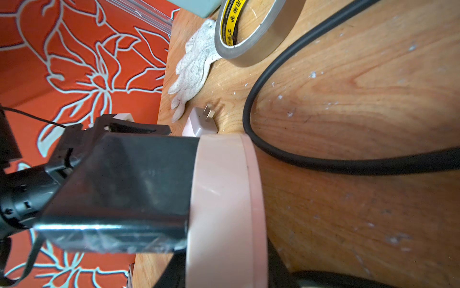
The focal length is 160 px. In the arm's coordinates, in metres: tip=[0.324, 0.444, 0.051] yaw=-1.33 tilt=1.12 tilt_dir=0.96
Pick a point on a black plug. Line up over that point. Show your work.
Black plug: at (119, 189)
Spot straight below the gripper: (226, 232)
Offset right in the image ≈ -0.008 m
Offset up in the image ≈ 0.023 m
Image right, in the arm's axes = (cos(yaw), sin(yaw)) = (cos(-1.33), sin(-1.33)) = (0.238, -0.971)
Image up, in the arm's axes = (-sin(yaw), cos(yaw)) = (0.971, 0.238)
Move = offset right · image right + offset up · image up = -0.008 · (0.238, -0.971) + 0.023 · (0.971, 0.238) = (0.020, 0.013) m
Goal = tip + move = (0.324, 0.444) + (0.020, 0.013) = (0.344, 0.457) m
Length of the move = √(0.020² + 0.013²) = 0.024 m
Lined up before the move (within 0.02 m)? 0.024 ≥ 0.02, so no
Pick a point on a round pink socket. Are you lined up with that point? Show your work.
Round pink socket: at (223, 186)
Spot straight below the gripper: (226, 232)
Offset right in the image ≈ 0.022 m
Offset up in the image ≈ 0.023 m
Image right, in the arm's axes = (cos(yaw), sin(yaw)) = (cos(-1.33), sin(-1.33)) = (0.238, -0.971)
Image up, in the arm's axes = (-sin(yaw), cos(yaw)) = (0.971, 0.238)
Move = offset right · image right + offset up · image up = 0.022 · (0.238, -0.971) + 0.023 · (0.971, 0.238) = (0.028, -0.016) m
Goal = tip + move = (0.324, 0.444) + (0.028, -0.016) = (0.352, 0.428) m
Length of the move = √(0.028² + (-0.016)²) = 0.032 m
Lined up (within 0.02 m)? 0.032 ≥ 0.02, so no
